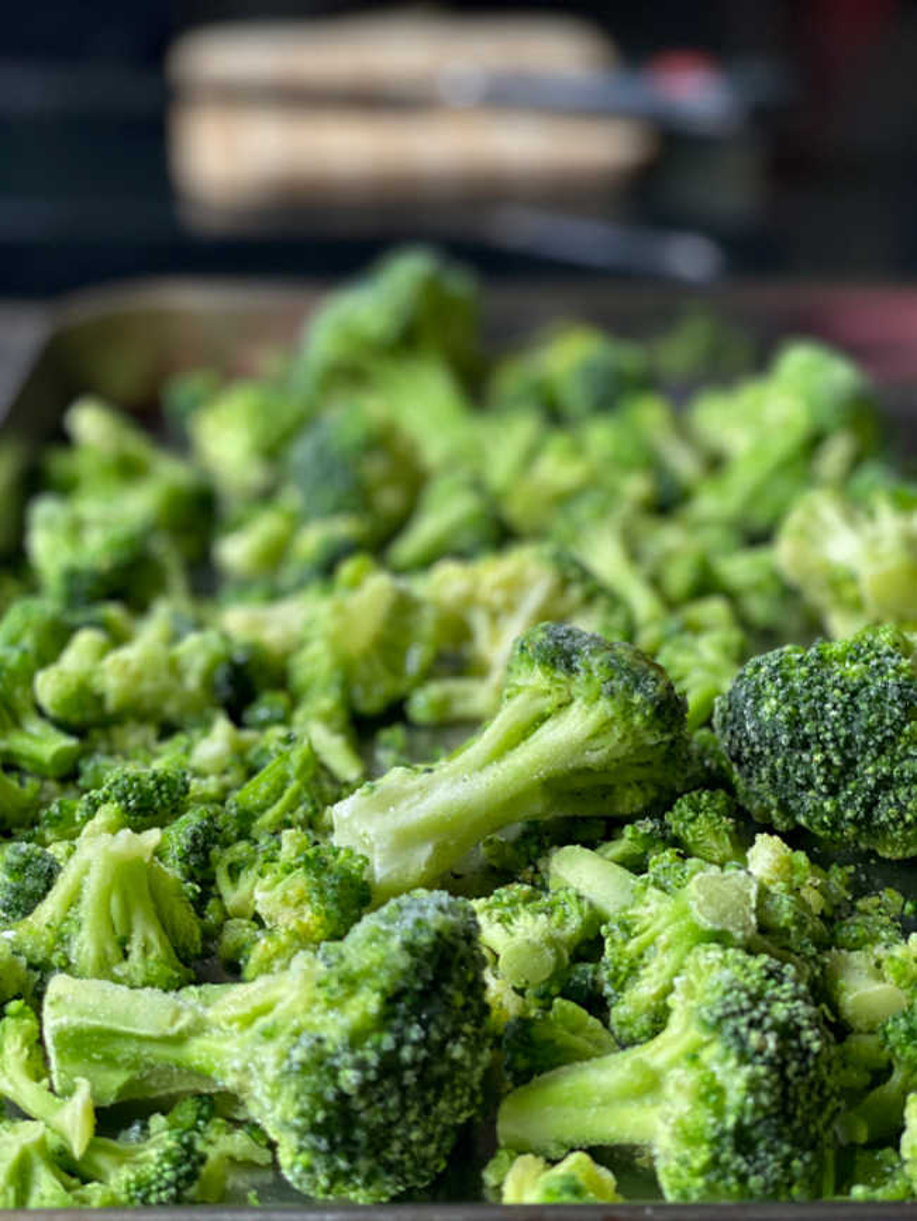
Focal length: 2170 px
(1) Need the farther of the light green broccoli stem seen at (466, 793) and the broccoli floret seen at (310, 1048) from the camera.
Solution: Checking the light green broccoli stem seen at (466, 793) against the broccoli floret seen at (310, 1048), the farther from the camera turns out to be the light green broccoli stem.
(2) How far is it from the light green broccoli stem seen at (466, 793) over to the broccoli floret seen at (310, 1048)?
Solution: The straight-line distance between the light green broccoli stem seen at (466, 793) and the broccoli floret seen at (310, 1048) is 6.4 centimeters.
